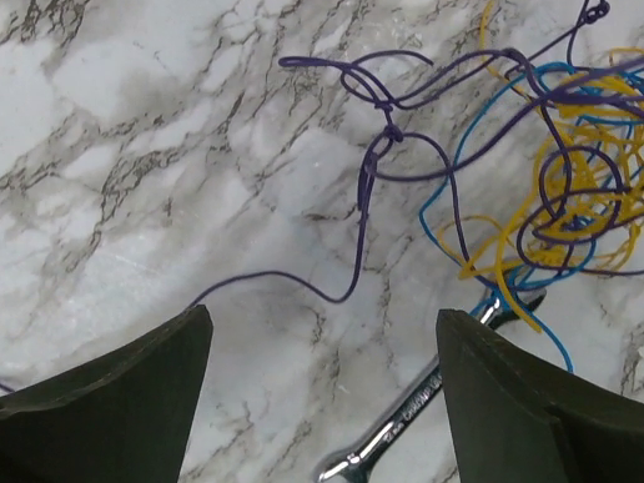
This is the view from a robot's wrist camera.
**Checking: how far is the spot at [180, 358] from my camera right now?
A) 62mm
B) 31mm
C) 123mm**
C

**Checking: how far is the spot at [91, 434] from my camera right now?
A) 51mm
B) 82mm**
B

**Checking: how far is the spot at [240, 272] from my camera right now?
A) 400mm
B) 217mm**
B

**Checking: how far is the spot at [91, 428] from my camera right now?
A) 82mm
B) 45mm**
A

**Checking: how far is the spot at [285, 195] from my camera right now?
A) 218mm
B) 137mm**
A

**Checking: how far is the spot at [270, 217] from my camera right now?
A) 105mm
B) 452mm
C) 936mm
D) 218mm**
D

